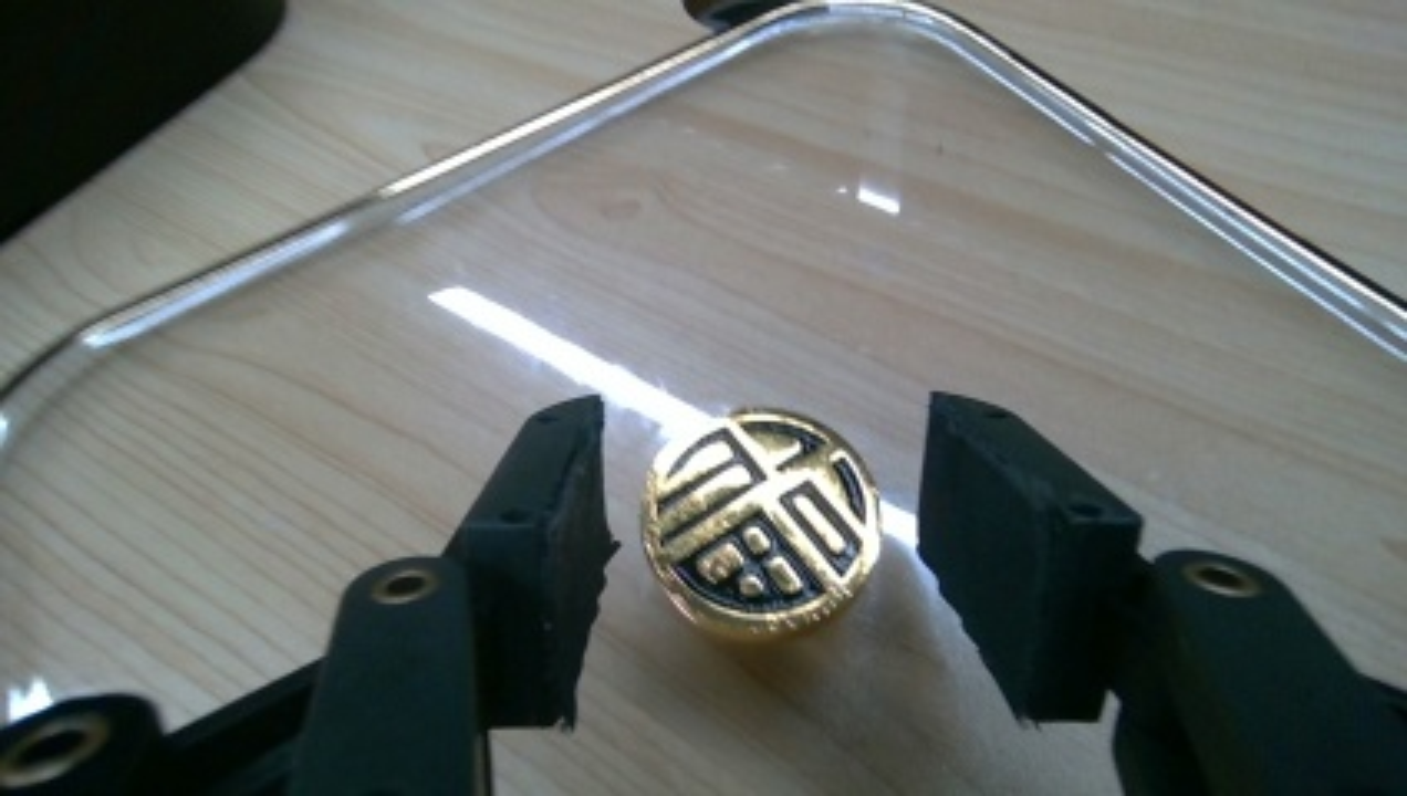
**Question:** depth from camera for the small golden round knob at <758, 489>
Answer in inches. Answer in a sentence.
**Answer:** In this image, the depth of the small golden round knob at <758, 489> is roughly 4.0 inches.

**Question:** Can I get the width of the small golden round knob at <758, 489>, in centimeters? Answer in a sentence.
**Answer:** To grasp the small golden round knob at <758, 489>, the gripper must open about 3.3 centimeters.

